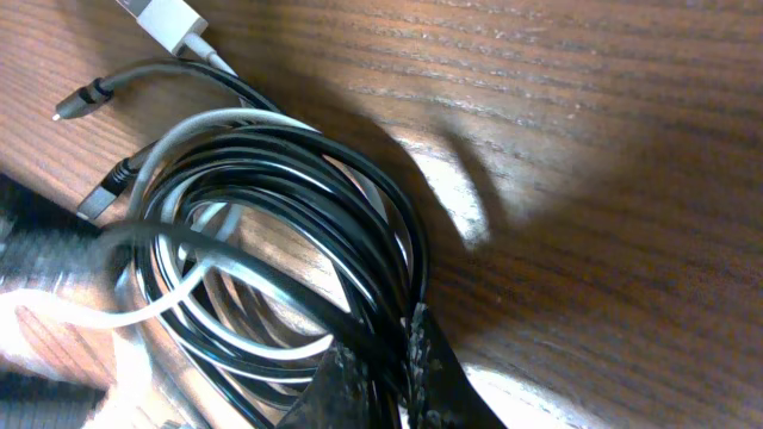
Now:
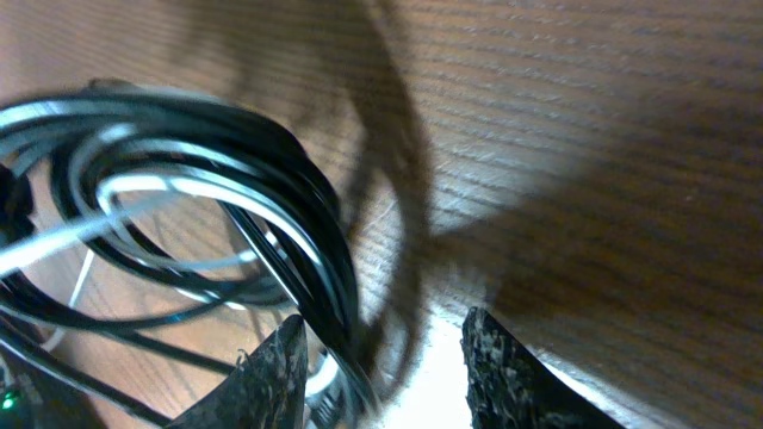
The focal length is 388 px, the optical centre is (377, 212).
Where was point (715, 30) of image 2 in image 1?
out of view
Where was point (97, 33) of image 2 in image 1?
out of view
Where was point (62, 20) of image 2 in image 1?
out of view
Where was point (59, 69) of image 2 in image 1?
out of view
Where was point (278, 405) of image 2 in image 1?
on the gripper
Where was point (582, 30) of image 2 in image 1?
out of view
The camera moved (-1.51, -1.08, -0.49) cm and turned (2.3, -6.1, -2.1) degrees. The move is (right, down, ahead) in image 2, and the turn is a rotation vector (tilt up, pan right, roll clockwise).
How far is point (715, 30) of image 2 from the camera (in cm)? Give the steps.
Match in image 1: out of view, so can't triangulate
Depth ≈ 6.7 cm
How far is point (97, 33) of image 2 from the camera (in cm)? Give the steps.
Match in image 1: out of view, so can't triangulate
Depth ≈ 20.1 cm
